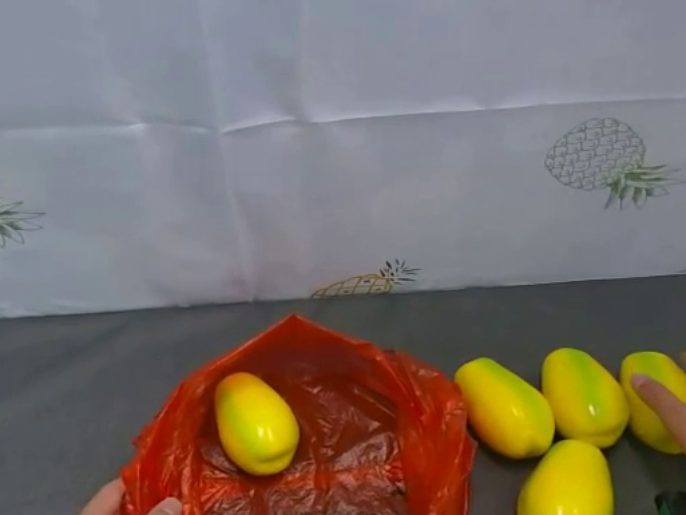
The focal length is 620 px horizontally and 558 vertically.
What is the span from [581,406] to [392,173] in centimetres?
28.6

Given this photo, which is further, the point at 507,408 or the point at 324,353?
the point at 324,353

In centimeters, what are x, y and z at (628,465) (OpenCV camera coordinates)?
(26.1, 21.1, 56.6)

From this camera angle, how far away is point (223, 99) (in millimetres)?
475

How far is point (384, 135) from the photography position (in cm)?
54.2

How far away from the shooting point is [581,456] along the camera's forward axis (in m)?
0.515

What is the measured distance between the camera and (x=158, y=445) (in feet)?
1.571

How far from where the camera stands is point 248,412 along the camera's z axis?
1.741ft

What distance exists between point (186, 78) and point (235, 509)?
40.1 cm

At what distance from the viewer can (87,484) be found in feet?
1.788

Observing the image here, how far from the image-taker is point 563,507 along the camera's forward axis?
481 mm

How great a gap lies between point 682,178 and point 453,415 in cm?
35.9

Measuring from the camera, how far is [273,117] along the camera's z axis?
50.2 centimetres

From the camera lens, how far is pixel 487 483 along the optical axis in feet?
1.775

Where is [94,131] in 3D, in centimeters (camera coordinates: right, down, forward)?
(-20.3, -11.4, 49.7)

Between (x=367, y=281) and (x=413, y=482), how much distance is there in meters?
0.261

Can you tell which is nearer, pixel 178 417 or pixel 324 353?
pixel 178 417

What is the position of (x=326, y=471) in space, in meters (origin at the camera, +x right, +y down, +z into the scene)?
(-0.015, 0.218, 0.554)

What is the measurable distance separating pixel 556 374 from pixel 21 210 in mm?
525

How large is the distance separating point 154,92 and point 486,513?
468 mm
